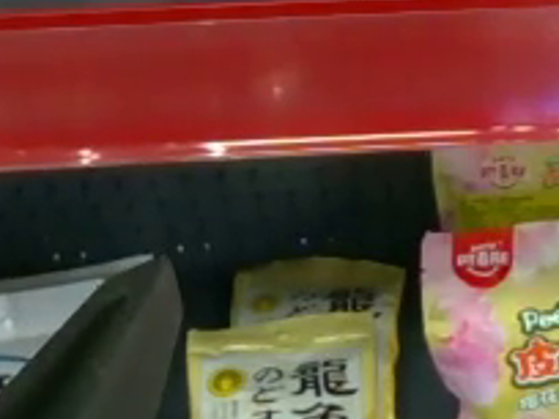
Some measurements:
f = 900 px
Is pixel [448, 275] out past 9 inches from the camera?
Yes.
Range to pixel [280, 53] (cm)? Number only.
23.5
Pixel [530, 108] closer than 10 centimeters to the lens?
No.
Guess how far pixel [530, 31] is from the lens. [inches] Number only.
8.9
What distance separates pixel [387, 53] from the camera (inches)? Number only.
9.1
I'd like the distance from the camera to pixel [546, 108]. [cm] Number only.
23.0
